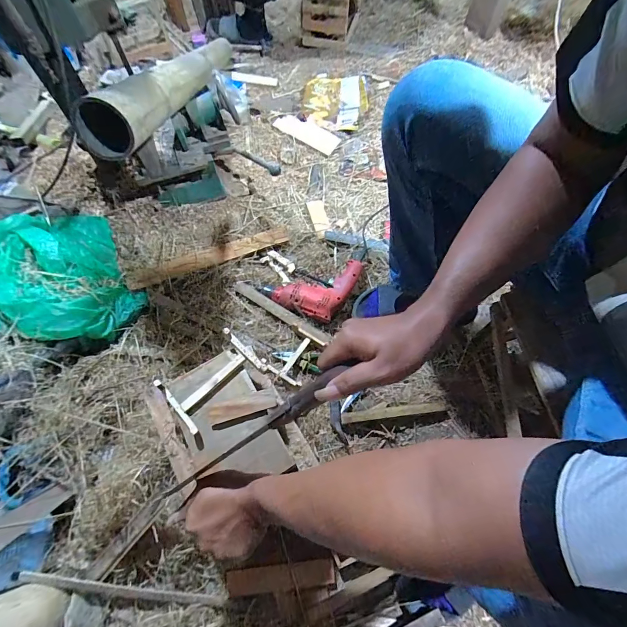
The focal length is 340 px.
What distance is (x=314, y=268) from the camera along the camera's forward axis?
2.915 feet

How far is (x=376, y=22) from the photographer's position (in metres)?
1.522

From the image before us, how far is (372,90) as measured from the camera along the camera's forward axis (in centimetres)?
127.0

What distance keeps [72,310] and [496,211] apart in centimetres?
73.0

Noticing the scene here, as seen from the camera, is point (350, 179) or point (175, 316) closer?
point (175, 316)

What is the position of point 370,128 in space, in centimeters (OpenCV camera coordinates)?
(19.6, -64.0, 118.5)

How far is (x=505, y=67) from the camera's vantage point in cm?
128.9

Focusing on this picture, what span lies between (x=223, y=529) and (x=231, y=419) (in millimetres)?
141

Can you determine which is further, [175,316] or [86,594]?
[175,316]

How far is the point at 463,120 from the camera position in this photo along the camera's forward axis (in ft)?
1.477

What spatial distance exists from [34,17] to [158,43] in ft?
3.431

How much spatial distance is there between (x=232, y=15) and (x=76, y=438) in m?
1.698

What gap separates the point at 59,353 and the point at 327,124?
1055 millimetres

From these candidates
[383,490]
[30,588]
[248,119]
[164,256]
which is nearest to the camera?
[383,490]

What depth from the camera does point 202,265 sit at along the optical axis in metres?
0.825

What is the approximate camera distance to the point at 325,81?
1.309m

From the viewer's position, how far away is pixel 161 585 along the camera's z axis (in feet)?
1.846

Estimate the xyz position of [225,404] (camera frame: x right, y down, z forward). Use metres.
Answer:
(-0.132, 0.135, 0.511)

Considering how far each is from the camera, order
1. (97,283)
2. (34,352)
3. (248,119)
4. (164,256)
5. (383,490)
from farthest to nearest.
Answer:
(248,119) → (164,256) → (97,283) → (34,352) → (383,490)

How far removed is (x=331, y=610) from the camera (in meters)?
0.563

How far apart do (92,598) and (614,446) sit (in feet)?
2.449

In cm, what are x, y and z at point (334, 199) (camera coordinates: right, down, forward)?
(6.2, -33.5, 100.7)

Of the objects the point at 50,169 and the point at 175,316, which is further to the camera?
the point at 50,169
